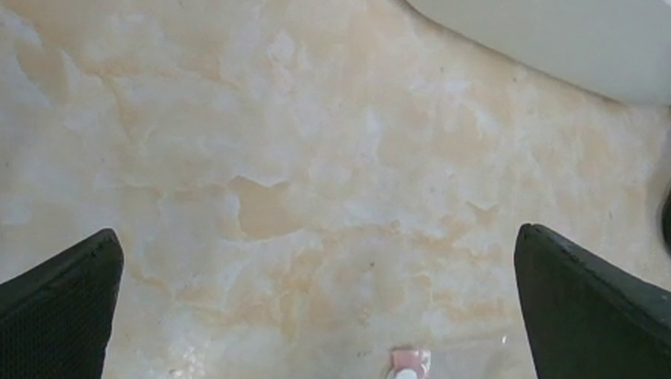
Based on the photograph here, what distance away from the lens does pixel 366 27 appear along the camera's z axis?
13.77 inches

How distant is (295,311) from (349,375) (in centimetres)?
4.6

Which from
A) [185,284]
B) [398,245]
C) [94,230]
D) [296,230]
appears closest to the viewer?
[94,230]

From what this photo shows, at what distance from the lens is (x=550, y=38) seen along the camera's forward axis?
0.351m

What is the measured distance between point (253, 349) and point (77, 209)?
0.101 meters

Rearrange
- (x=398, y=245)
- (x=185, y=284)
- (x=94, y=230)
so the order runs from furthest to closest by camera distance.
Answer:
(x=398, y=245) → (x=185, y=284) → (x=94, y=230)

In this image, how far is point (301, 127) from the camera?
32.2cm

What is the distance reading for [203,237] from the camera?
0.948 feet

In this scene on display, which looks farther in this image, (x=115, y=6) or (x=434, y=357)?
(x=434, y=357)

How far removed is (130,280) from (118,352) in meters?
0.029

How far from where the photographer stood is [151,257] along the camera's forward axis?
27.5 centimetres

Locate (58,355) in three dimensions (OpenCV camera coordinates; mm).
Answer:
(-48, 28, 112)

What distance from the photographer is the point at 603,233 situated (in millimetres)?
461

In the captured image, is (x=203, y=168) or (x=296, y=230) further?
(x=296, y=230)

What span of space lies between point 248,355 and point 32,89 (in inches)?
5.77

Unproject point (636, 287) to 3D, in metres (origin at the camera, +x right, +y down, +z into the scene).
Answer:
(0.049, 0.016, 0.108)

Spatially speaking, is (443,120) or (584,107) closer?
(443,120)

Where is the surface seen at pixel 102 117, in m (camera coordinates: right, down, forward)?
(-0.097, -0.030, 0.266)

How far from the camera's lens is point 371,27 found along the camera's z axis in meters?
0.352

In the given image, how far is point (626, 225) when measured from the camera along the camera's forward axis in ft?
1.570

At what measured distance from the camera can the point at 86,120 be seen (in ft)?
0.861

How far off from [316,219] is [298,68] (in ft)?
0.248

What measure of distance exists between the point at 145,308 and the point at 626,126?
37.8 centimetres
